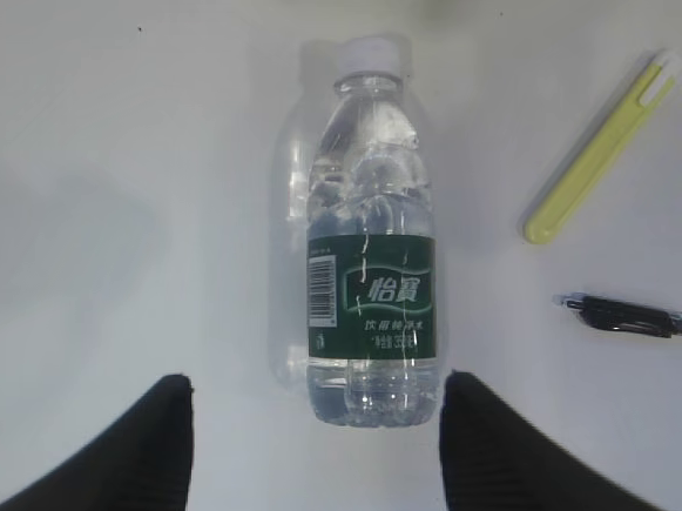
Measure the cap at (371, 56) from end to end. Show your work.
Physical size ≈ 2.9 cm
Opposite edges: (338, 55), (399, 57)
Apparent size = √((399 − 338)² + (57 − 55)²) = 61 px
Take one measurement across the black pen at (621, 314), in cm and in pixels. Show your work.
Physical size ≈ 1.6 cm
Opposite edges: (618, 332), (624, 302)
Apparent size = √((624 − 618)² + (332 − 302)²) = 31 px
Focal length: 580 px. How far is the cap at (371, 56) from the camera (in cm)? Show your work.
Depth = focal length × physical size ÷ apparent size = 580 × 2.9 ÷ 61 = 27.6 cm
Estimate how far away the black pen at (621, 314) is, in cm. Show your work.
Depth = focal length × physical size ÷ apparent size = 580 × 1.6 ÷ 31 = 29.9 cm
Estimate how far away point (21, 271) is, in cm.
29.4
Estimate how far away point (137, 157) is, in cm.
30.1
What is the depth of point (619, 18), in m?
0.32
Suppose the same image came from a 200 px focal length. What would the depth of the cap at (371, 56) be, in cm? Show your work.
Depth = focal length × physical size ÷ apparent size = 200 × 2.9 ÷ 61 = 9.5 cm
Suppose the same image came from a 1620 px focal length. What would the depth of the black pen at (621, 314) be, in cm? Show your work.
Depth = focal length × physical size ÷ apparent size = 1620 × 1.6 ÷ 31 = 83.6 cm
